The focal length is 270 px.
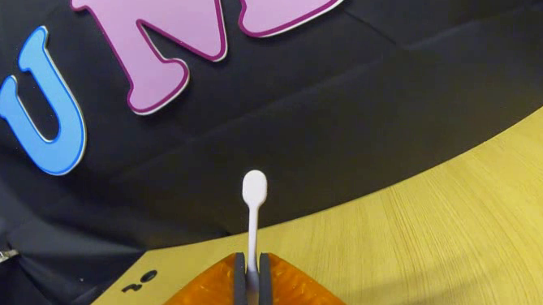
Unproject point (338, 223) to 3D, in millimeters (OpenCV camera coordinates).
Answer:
(105, 125, 384)

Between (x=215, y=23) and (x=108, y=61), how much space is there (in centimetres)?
18.5

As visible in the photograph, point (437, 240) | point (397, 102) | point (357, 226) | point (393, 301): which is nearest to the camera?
point (393, 301)

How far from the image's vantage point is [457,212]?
0.847 ft

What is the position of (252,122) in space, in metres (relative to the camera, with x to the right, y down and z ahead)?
(-0.026, -0.047, 0.351)

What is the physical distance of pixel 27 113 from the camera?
37.3 centimetres

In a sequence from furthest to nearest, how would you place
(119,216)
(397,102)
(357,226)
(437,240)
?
(119,216) → (357,226) → (397,102) → (437,240)

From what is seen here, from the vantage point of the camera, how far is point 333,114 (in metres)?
0.332

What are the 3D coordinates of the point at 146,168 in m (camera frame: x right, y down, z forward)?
(-0.218, 0.033, 0.418)

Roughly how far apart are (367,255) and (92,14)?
0.563 meters

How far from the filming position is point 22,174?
1.562 feet

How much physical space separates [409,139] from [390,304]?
0.244m

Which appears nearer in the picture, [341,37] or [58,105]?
[341,37]

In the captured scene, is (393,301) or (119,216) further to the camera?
(119,216)

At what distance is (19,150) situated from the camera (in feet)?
1.403

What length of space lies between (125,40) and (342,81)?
12.25 inches

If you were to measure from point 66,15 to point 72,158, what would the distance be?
0.323 m

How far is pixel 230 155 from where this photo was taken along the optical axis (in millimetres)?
383

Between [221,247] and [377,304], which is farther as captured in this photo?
[221,247]

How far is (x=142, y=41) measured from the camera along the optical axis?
11.91 inches

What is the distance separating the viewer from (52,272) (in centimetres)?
55.4

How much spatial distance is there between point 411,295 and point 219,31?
41.0 centimetres

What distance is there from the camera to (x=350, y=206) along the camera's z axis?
40.4 cm
